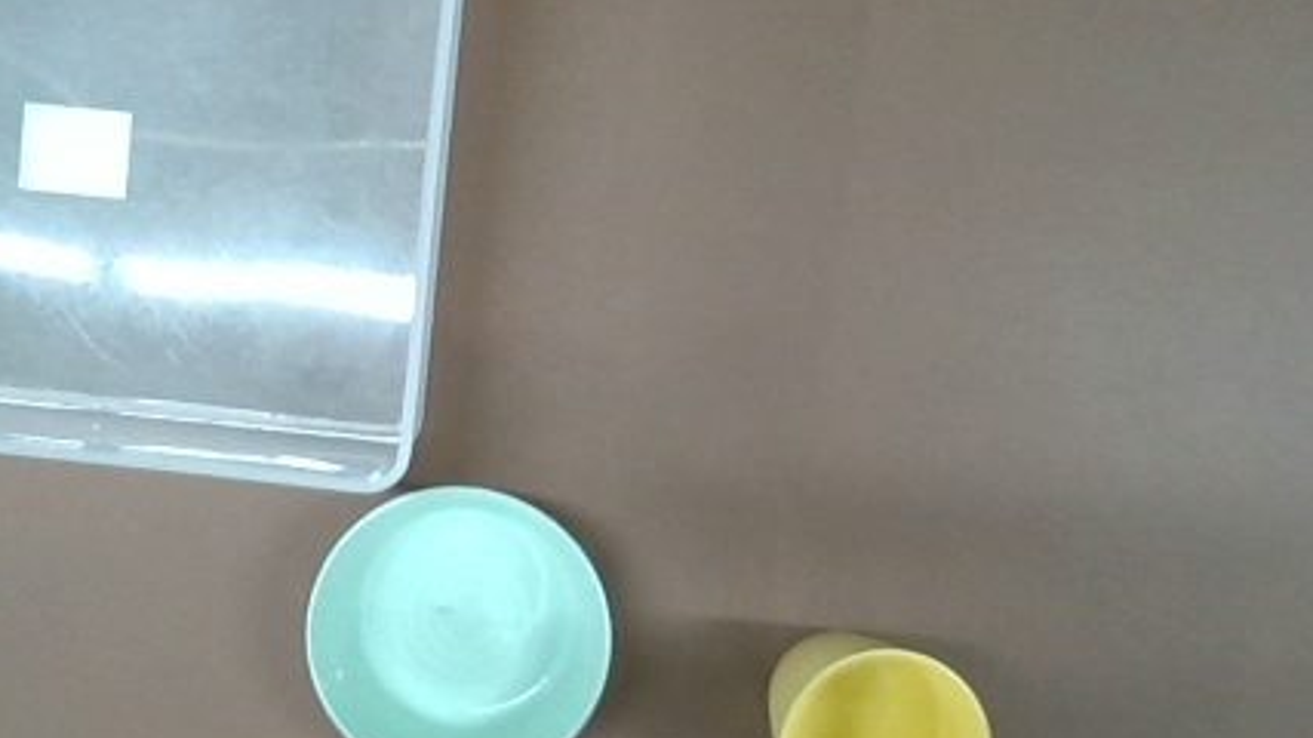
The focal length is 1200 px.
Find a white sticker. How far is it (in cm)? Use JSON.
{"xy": [75, 149], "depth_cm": 49.7}
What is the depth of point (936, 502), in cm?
50.3
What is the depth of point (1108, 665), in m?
0.51
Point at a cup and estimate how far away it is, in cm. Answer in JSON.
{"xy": [880, 733], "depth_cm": 49.6}
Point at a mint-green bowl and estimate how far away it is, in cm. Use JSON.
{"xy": [456, 628], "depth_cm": 51.0}
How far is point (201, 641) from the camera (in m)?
0.51
